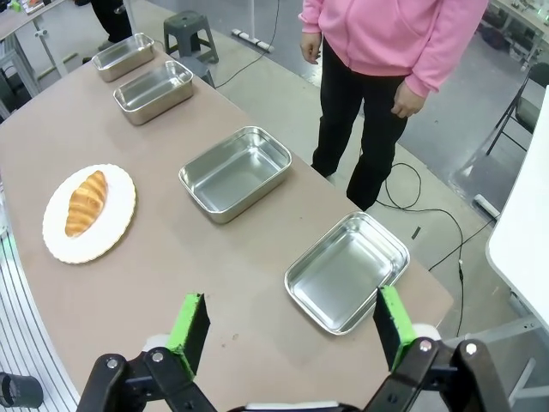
How long is the container at (243, 167), measured along its longest visible side? Give it in inches. Reply in plain English.
It's about 7.5 inches long.
